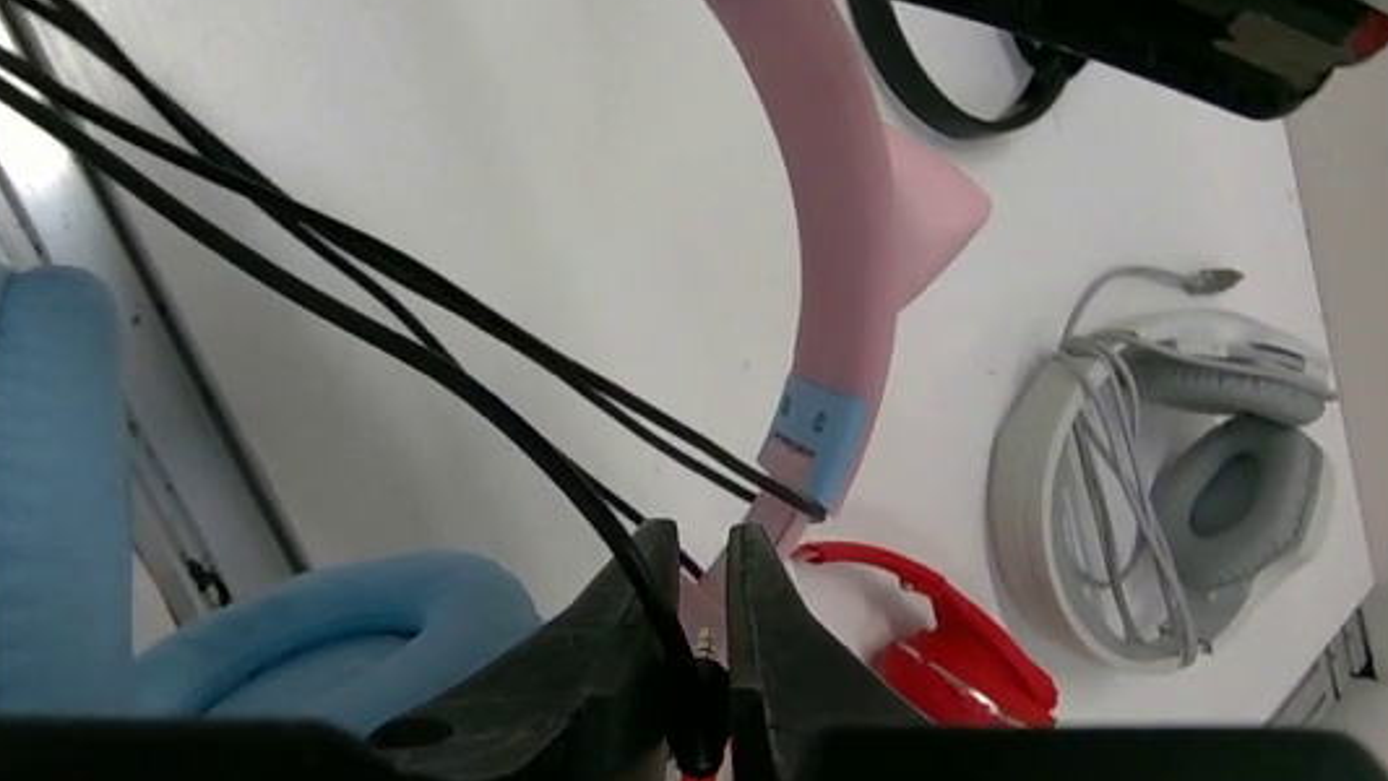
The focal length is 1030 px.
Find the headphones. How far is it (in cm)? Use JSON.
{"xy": [1097, 534], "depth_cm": 57.8}
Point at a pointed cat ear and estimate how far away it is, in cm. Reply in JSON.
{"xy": [941, 201], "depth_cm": 21.1}
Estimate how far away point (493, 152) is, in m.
0.380
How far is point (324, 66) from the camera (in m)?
0.345
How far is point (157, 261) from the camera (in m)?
0.318
